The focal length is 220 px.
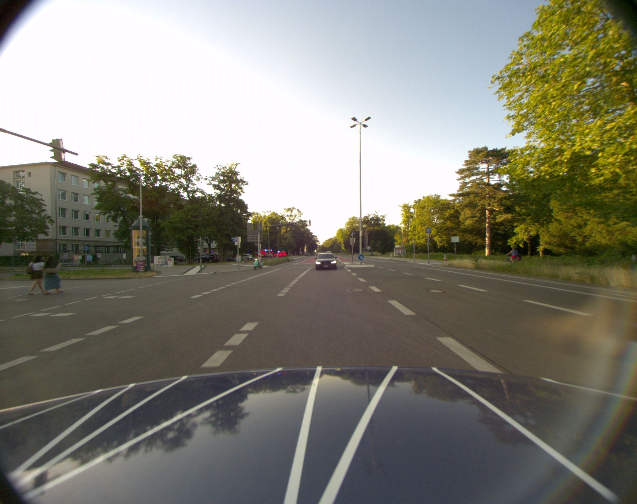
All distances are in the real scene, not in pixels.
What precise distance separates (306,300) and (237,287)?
198 inches

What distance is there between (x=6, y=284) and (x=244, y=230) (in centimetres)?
2666

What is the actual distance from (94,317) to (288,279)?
28.9 feet

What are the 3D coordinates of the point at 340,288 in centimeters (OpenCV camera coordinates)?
(95, 151, 998)

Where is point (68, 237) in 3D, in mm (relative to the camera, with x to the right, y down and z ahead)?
(-45855, -3032, 40794)

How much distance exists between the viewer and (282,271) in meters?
20.9

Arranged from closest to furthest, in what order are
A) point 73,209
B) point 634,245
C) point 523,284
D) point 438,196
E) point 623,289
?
1. point 623,289
2. point 523,284
3. point 634,245
4. point 73,209
5. point 438,196

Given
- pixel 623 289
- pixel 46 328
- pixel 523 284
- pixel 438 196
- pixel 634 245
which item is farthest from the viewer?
pixel 438 196

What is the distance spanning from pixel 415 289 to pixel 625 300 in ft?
21.7

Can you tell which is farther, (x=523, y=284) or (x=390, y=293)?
(x=523, y=284)

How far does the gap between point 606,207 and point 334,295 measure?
11628 millimetres

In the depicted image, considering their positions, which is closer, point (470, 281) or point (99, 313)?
point (99, 313)

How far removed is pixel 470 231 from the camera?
6089 cm

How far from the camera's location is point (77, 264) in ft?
115

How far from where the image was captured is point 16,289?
12.4m

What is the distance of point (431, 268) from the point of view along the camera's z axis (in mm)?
20990

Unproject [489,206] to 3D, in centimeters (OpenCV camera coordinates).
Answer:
(4053, -1143, 5348)

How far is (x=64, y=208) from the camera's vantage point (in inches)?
1593

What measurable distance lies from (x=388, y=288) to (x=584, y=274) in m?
9.39

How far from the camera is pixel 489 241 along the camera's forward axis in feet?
175

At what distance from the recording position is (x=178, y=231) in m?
32.7

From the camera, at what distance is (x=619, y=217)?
913cm

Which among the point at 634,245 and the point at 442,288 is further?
the point at 634,245
